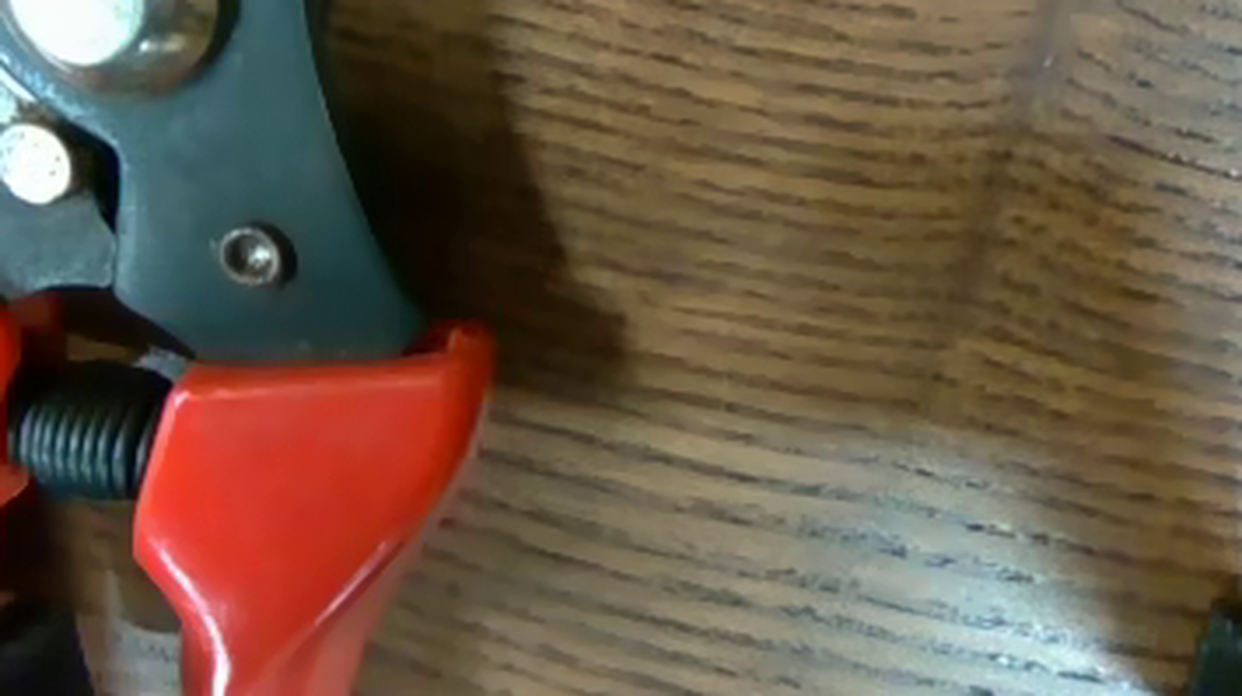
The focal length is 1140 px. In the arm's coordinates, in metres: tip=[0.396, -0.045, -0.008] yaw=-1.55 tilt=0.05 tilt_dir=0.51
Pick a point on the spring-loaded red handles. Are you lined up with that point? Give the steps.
Spring-loaded red handles: pixel (232, 494)
Where the gripper would land: (640, 615)
Error right in the picture ≈ -0.028 m
Error up in the picture ≈ 0.023 m
Picture right, in the arm's axes = (cos(yaw), sin(yaw)) = (cos(-1.55), sin(-1.55)) = (0.021, -1.000)
Picture up, in the arm's axes = (-sin(yaw), cos(yaw)) = (1.000, 0.021)
Move = error right · picture right + error up · picture up = -0.028 · (0.021, -1.000) + 0.023 · (1.000, 0.021) = (0.022, 0.028) m
New position = tip + move = (0.396, -0.045) + (0.022, 0.028) = (0.418, -0.017) m
Distance to move = √(0.022² + 0.028²) = 0.036 m
Lined up (within 0.02 m)? 0.036 ≥ 0.02, so no
